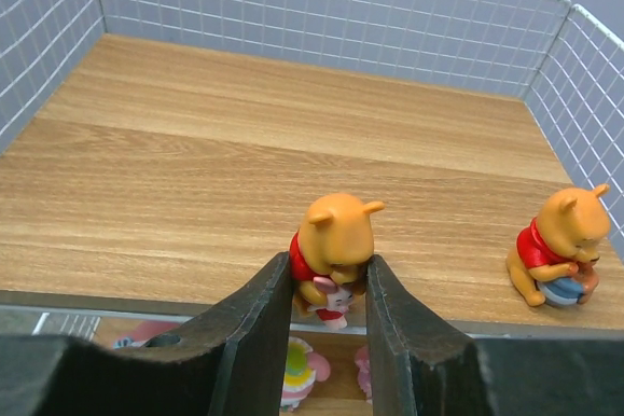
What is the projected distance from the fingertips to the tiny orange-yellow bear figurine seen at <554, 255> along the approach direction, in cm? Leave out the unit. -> 1.0
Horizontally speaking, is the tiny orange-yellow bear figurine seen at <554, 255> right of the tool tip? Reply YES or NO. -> YES
